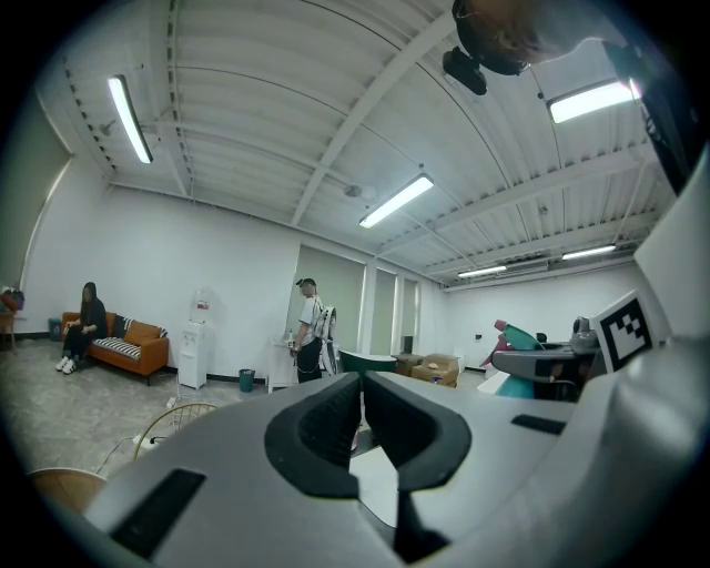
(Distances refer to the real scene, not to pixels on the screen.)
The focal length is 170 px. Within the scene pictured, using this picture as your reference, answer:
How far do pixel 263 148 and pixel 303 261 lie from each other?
6.243 ft

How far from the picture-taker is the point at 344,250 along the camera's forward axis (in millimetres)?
3450

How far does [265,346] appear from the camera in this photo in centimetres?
235.4

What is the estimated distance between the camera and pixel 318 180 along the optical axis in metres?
1.730

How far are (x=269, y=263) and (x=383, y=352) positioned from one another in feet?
9.954

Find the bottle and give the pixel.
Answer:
[517,335]

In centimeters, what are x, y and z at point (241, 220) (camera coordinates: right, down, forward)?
(-195.2, -109.7, 236.3)

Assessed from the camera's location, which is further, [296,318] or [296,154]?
[296,318]

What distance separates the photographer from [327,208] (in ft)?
8.112

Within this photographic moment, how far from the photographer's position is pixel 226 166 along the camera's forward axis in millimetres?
1580

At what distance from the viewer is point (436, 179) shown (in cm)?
168.0

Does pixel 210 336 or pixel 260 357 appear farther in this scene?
pixel 260 357

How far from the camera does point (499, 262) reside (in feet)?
11.207

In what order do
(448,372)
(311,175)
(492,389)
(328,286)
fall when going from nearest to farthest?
(492,389) → (311,175) → (448,372) → (328,286)

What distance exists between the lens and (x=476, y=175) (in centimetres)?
148.0

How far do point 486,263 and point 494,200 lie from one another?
95.63 inches

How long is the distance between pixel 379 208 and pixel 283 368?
2.470 metres

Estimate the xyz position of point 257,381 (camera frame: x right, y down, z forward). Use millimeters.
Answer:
(-1573, 1497, 2193)
